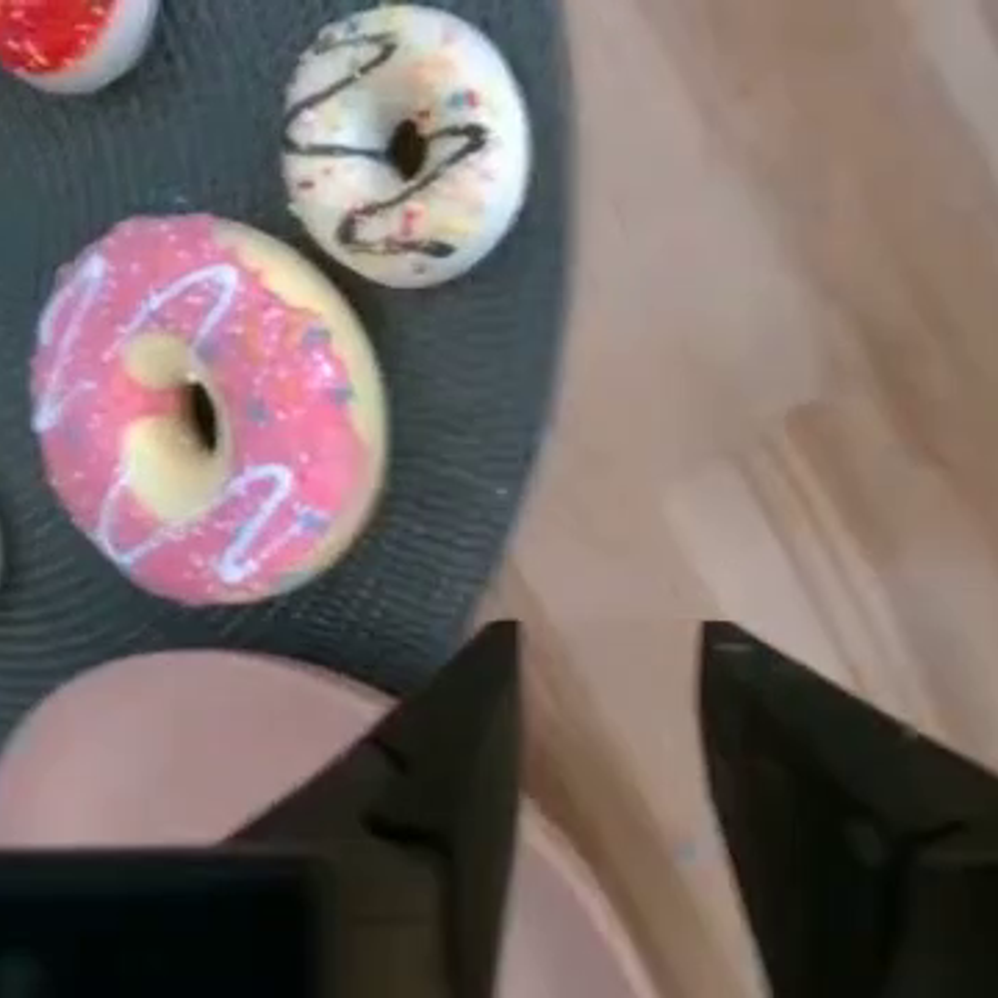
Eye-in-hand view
If the image were flipped only top to bottom, which side of the white donut at (x=403, y=101) would the pink-frosted donut at (x=206, y=383) be on, right or left?
left

Tallying items from right to left across the image, does the white donut at (x=403, y=101) get tallied before the pink-frosted donut at (x=206, y=383)?
yes

In a selfie-style mirrored version of this photo, is the pink plate at (x=181, y=736) on the right side?
yes

